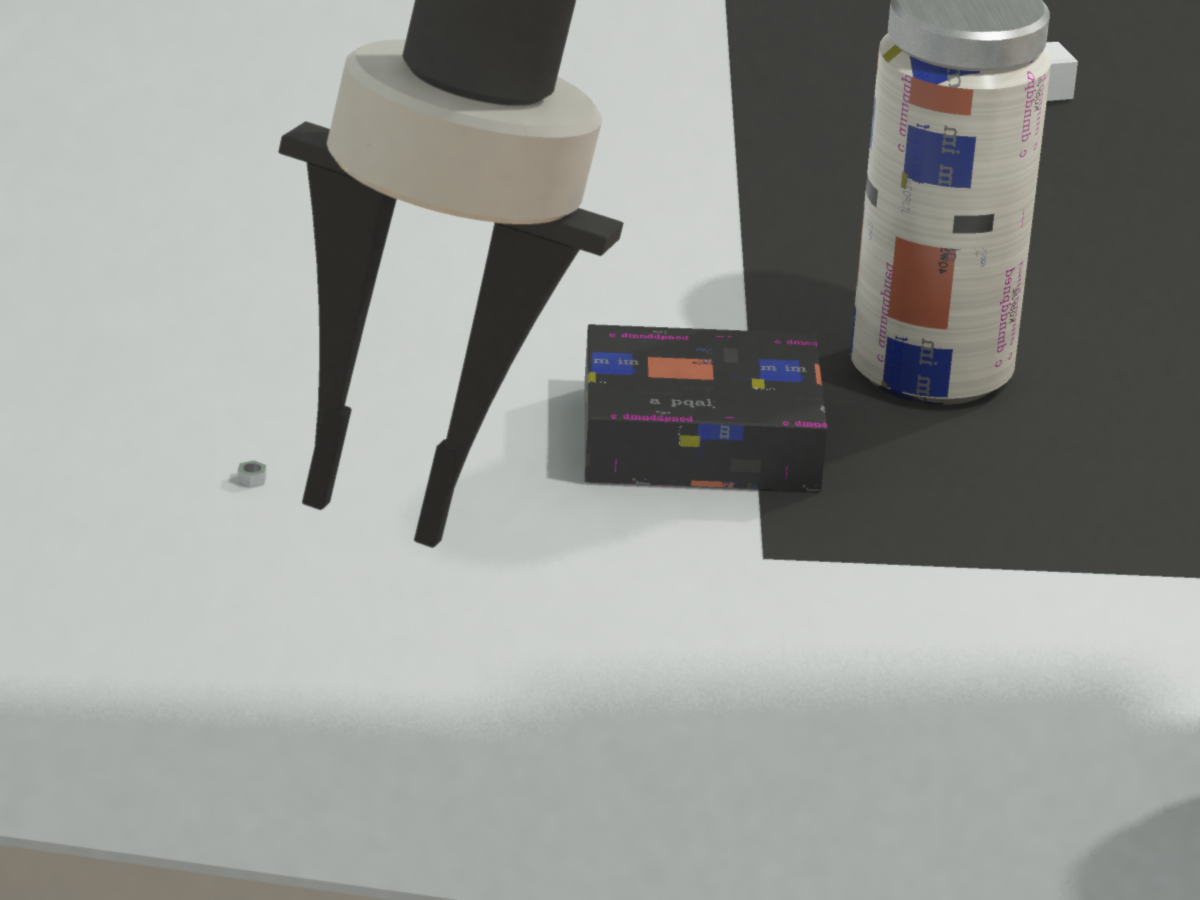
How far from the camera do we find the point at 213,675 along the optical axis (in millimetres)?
1204

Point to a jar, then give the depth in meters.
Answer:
(950, 196), 1.337 meters

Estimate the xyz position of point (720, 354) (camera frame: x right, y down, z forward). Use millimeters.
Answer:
(44, -35, 1355)

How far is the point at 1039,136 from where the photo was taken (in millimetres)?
1346

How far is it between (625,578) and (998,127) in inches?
8.53

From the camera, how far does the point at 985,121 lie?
52.08 inches

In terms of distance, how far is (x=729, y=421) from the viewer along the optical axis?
4.303 feet

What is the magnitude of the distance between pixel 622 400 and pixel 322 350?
26.0 cm

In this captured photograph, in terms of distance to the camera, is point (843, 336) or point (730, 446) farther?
point (843, 336)

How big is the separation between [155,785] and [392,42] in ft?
0.824

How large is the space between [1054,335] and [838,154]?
175 millimetres

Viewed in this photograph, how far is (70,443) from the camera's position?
1331 millimetres

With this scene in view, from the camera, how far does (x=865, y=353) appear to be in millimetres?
1387

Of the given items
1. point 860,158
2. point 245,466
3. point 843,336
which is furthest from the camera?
point 860,158

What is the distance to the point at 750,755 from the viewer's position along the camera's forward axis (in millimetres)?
1179

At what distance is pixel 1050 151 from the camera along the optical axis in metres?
1.588

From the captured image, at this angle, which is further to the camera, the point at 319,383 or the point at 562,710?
the point at 562,710

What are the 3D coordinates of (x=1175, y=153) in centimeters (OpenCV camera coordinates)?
(24.9, -12.8, 159.3)
